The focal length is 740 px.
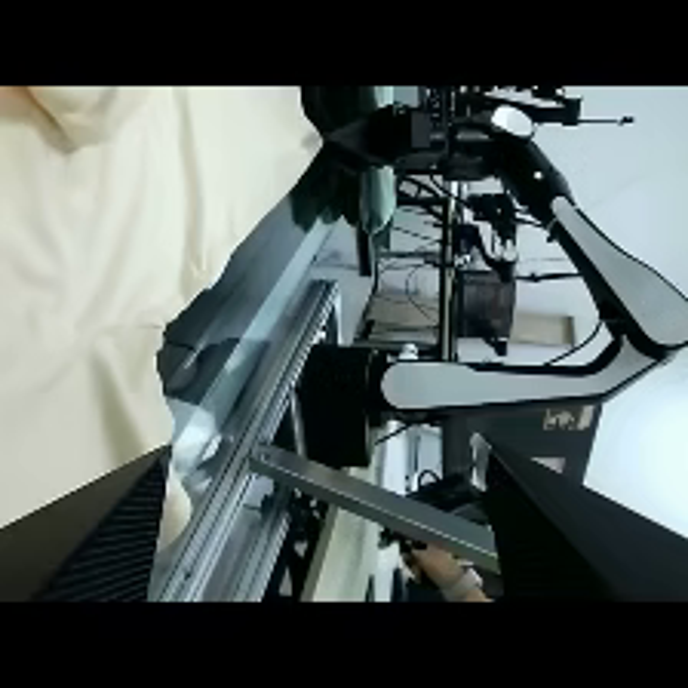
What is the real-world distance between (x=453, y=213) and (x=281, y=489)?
223.1 cm

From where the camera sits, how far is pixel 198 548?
0.575m

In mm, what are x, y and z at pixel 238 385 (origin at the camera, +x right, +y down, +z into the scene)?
(-73, 26, 653)

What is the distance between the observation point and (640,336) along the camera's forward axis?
0.739 m

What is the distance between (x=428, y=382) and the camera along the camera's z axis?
2.522 feet

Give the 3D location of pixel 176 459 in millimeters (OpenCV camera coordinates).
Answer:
(-105, 75, 537)

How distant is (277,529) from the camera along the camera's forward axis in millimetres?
764

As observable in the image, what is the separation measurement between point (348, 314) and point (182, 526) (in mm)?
639

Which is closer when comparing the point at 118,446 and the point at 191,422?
the point at 118,446

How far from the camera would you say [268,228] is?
2.331ft

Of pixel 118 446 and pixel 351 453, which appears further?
pixel 351 453

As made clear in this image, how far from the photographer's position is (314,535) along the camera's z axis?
2.915 feet

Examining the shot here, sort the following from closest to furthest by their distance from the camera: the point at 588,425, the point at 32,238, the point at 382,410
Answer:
the point at 32,238 → the point at 382,410 → the point at 588,425

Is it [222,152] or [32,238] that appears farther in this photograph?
[222,152]

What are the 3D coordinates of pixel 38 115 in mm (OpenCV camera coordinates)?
(-133, -114, 348)

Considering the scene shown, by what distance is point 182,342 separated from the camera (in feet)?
1.788

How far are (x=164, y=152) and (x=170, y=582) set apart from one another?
0.302 metres

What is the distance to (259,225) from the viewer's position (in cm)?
68.8

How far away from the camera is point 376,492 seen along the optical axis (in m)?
0.610

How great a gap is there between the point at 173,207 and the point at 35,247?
15.4cm

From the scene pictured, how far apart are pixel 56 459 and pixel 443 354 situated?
9.171 ft

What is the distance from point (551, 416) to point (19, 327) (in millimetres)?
1501

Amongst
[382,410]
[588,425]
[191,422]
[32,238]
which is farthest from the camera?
[588,425]
